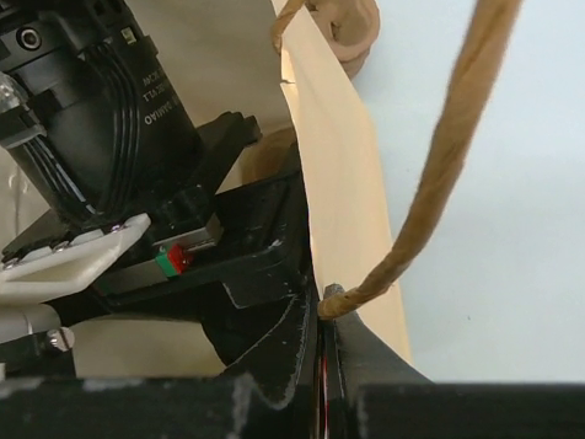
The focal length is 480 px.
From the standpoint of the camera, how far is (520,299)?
47.3 cm

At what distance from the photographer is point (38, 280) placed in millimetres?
151

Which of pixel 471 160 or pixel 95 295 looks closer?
pixel 95 295

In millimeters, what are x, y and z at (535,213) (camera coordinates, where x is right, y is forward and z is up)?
(259, 504, 8)

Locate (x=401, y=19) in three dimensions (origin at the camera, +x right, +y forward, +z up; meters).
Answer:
(0.120, 0.535, 0.221)

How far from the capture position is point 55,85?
0.524 feet

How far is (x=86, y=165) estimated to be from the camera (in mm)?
169

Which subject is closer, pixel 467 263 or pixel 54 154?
pixel 54 154

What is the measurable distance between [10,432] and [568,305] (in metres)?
0.545

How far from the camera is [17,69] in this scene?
15.6 centimetres

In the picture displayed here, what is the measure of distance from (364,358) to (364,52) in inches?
14.75

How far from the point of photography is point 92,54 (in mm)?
162

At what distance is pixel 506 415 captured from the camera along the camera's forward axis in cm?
3.3

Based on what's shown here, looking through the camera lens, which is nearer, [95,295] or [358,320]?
[358,320]

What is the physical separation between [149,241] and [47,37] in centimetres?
6.9

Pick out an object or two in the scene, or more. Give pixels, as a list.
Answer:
- twine handle (467,126)

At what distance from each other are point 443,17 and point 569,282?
1.059ft

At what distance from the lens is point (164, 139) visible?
18.0 centimetres
